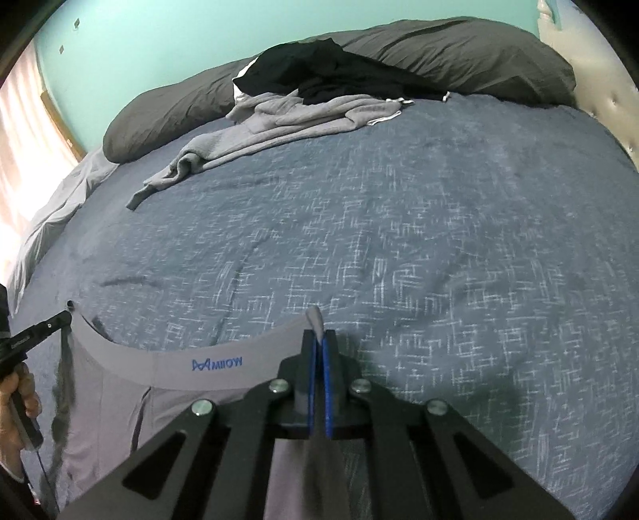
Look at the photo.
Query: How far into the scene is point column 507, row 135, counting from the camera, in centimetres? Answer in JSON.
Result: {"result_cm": 27.3}
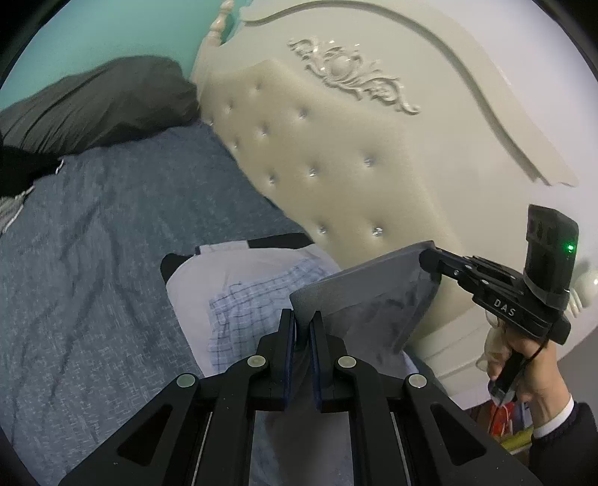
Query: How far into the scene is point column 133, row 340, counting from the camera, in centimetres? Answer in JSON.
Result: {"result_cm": 27.2}
